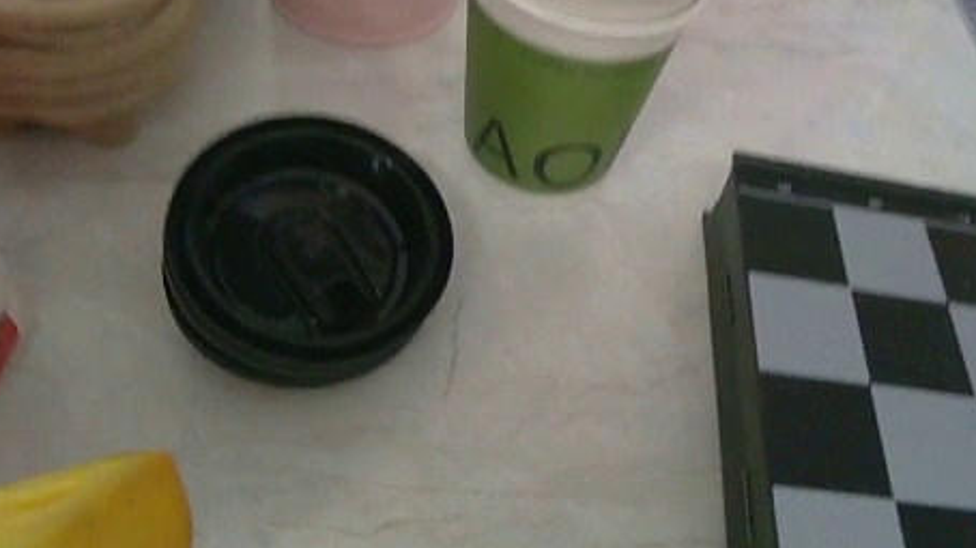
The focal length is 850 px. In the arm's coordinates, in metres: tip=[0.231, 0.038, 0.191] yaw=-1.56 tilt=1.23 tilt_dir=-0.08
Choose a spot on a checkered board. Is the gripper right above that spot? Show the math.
Checkered board: pixel (910, 338)
Spot straight below the gripper: below the image
Gap right in the image: about 0.149 m
Gap up in the image: about 0.127 m
Image right, in the arm's axes = (cos(yaw), sin(yaw)) = (cos(-1.56), sin(-1.56)) = (0.011, -1.000)
Image up, in the arm's axes = (-sin(yaw), cos(yaw)) = (1.000, 0.011)
Move = gap right * image right + gap up * image up = 0.149 * (0.011, -1.000) + 0.127 * (1.000, 0.011) = (0.129, -0.148) m
Goal = tip + move = (0.231, 0.038) + (0.129, -0.148) = (0.360, -0.110) m
Length of the move = sqrt(0.129^2 + (-0.148)^2) = 0.196 m
Lined up (within 0.02 m)? 0.196 >= 0.02, so no
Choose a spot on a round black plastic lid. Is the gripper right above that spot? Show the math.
Round black plastic lid: pixel (308, 237)
Spot straight below the gripper: below the image
Gap right in the image: about -0.065 m
Gap up in the image: about 0.146 m
Image right, in the arm's axes = (cos(yaw), sin(yaw)) = (cos(-1.56), sin(-1.56)) = (0.011, -1.000)
Image up, in the arm's axes = (-sin(yaw), cos(yaw)) = (1.000, 0.011)
Move = gap right * image right + gap up * image up = -0.065 * (0.011, -1.000) + 0.146 * (1.000, 0.011) = (0.145, 0.067) m
Goal = tip + move = (0.231, 0.038) + (0.145, 0.067) = (0.376, 0.105) m
Length of the move = sqrt(0.145^2 + 0.067^2) = 0.160 m
Lined up (within 0.02 m)? 0.160 >= 0.02, so no
